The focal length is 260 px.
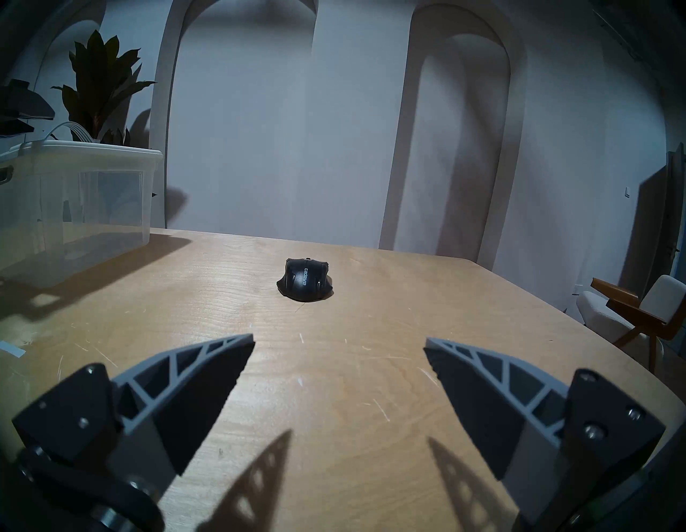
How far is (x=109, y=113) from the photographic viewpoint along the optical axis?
3.363 feet

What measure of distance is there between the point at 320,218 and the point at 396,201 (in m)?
0.544

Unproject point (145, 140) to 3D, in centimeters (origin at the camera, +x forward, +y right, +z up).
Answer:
(119.8, -100.7, 64.2)

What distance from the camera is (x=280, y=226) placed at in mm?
1606

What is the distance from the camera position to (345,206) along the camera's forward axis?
1435 millimetres

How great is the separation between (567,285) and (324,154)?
2035 millimetres

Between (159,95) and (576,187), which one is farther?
(576,187)

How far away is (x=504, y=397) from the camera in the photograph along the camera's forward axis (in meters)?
0.064

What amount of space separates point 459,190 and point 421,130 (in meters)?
0.468

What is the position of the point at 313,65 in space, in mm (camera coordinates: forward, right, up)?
(1213, -128, 1008)

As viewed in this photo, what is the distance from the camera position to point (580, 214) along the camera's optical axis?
5.348 ft

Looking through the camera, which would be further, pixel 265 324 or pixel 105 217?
pixel 105 217

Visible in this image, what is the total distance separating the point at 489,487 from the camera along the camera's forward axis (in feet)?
0.384

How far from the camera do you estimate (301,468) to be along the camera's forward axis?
12.6cm

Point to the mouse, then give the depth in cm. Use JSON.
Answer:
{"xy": [304, 280], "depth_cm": 32.8}

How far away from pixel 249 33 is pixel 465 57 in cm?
134.5

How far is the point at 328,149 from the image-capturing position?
1.340 metres

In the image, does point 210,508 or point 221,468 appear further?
point 221,468
